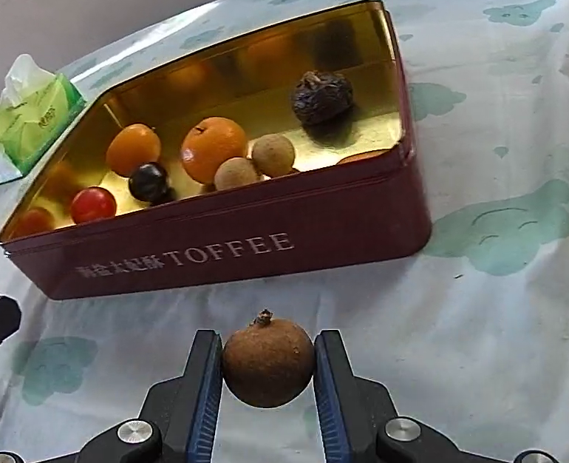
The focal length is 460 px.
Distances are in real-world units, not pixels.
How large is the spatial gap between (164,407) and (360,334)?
3.72 inches

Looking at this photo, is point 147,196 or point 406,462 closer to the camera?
point 406,462

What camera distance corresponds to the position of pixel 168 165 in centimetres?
30.9

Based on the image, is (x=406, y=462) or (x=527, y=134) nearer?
(x=406, y=462)

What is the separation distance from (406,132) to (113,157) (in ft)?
0.714

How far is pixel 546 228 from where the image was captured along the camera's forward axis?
6.15 inches

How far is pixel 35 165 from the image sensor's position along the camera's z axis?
0.443 meters

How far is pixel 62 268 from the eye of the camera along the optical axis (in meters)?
0.225

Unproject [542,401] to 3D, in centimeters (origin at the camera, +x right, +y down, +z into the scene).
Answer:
(8.1, 5.3, 11.9)

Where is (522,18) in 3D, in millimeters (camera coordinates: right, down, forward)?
(182, -161, 284)

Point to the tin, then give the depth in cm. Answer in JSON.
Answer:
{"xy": [233, 259], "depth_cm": 19.7}

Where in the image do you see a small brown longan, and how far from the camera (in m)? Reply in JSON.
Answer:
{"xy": [267, 367], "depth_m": 0.108}

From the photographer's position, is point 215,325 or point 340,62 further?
point 340,62

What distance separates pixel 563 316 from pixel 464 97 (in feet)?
0.496

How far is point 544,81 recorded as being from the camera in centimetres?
21.6

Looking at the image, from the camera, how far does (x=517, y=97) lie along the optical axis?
0.224 meters

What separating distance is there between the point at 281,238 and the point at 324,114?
11.0 centimetres

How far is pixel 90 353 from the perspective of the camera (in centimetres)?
21.0

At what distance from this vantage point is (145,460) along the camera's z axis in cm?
7.1
